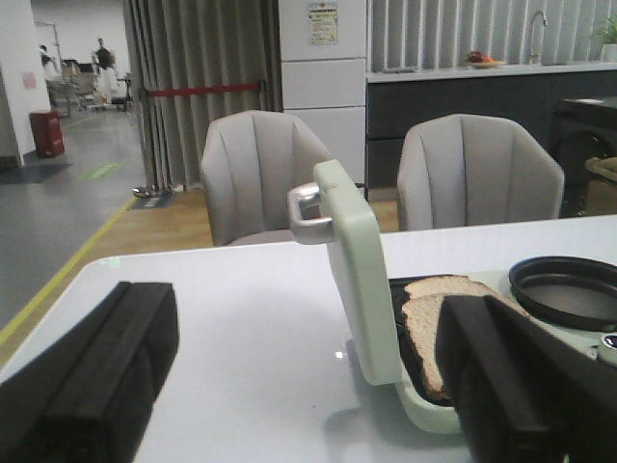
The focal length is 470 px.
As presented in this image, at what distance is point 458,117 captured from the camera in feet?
4.912

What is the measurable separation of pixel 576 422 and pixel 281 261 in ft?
2.650

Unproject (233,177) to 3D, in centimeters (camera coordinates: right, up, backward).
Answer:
(-27.7, 12.1, -173.4)

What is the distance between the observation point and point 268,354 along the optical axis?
0.607 meters

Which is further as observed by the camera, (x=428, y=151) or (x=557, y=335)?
(x=428, y=151)

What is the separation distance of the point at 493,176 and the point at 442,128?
8.27 inches

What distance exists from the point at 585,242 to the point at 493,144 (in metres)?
0.604

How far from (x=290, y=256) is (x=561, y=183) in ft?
2.914

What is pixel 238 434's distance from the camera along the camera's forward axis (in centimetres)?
48.4

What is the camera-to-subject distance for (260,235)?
1.800 meters

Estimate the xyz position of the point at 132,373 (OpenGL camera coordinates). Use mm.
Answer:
(-31, -28, -82)

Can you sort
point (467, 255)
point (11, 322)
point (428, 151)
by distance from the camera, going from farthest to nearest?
point (11, 322)
point (428, 151)
point (467, 255)

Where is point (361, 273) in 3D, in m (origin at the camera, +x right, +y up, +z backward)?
(0.041, -0.050, -0.371)

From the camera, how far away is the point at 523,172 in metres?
1.401

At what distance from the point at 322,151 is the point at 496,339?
1680 millimetres

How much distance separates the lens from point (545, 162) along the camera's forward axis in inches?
53.64

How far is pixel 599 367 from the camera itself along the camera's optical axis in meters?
0.075

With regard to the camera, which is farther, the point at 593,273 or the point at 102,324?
the point at 593,273

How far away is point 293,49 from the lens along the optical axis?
3193 millimetres

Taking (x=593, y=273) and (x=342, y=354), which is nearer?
(x=342, y=354)

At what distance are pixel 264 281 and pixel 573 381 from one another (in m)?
0.746

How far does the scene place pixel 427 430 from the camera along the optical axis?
1.416ft

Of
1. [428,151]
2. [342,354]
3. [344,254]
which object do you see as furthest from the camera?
[428,151]
